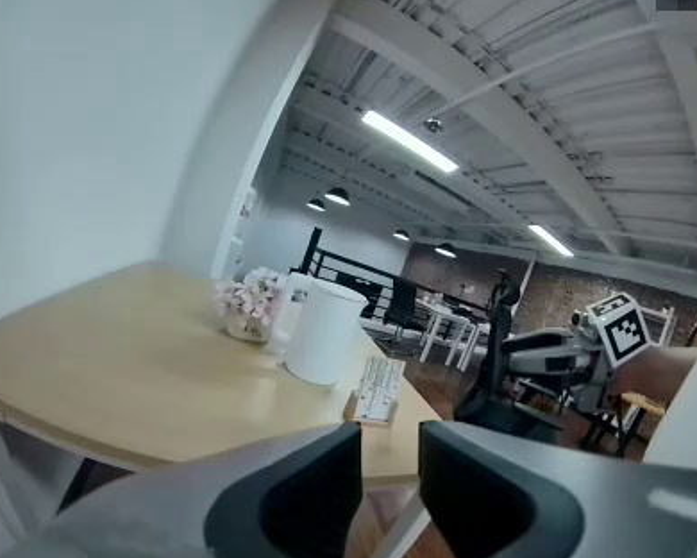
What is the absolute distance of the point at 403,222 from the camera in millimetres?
4110

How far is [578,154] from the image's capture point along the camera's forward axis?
195.4cm

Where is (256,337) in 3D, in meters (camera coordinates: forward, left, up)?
(0.668, 0.235, -0.147)

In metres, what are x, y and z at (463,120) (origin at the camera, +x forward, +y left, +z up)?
(2.236, -1.078, 1.538)

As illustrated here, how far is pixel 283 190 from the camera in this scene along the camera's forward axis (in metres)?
3.674

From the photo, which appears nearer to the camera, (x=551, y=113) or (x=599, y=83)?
(x=599, y=83)

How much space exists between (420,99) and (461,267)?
2.700 meters

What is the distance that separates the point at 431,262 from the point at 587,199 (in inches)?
92.46

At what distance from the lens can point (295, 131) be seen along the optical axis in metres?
3.534

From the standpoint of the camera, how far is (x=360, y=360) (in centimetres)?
84.0

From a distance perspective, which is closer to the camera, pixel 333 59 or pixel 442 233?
pixel 333 59

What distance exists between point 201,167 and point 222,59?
0.501 meters

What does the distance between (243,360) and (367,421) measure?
303mm

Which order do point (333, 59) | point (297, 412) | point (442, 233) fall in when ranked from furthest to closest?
1. point (442, 233)
2. point (333, 59)
3. point (297, 412)

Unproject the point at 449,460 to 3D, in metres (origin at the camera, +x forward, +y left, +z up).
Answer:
(0.078, -0.033, -0.062)

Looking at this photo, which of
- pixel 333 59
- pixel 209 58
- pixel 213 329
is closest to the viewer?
pixel 213 329

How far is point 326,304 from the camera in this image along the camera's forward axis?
1.921 ft

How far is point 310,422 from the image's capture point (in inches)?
18.15

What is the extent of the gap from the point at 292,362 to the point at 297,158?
11.896 feet

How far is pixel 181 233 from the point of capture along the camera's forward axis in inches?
48.45

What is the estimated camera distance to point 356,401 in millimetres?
511

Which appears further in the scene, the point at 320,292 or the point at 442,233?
the point at 442,233

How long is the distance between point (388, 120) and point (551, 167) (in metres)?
1.583
